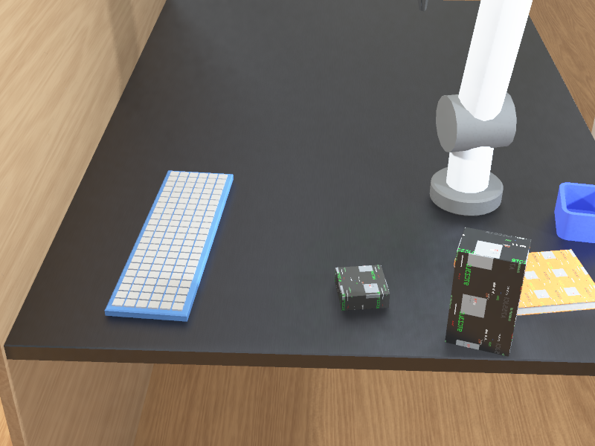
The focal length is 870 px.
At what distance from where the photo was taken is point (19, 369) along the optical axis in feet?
4.512

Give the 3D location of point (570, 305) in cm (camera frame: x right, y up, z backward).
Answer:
(43.1, -13.1, -137.2)

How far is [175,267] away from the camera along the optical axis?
143.9 cm

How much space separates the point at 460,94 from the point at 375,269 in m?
0.356

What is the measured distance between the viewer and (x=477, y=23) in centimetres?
141.3

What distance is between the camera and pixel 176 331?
1330 millimetres

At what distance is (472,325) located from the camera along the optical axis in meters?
1.278

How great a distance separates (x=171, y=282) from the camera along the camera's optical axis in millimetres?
1404

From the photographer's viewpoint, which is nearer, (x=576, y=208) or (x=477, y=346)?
(x=477, y=346)

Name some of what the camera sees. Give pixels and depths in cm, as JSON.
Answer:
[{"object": "keyboard", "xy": [172, 248], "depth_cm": 148.3}]

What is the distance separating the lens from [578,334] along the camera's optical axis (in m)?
1.329

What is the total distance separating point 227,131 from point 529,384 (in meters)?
1.180

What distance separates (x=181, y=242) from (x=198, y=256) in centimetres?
5.3

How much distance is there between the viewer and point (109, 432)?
1988mm

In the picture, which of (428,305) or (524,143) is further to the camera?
(524,143)

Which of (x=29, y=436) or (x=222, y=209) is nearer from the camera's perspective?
(x=29, y=436)

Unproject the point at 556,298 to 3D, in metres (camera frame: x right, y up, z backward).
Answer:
(0.411, -0.120, -1.377)

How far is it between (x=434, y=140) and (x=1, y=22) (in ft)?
3.073
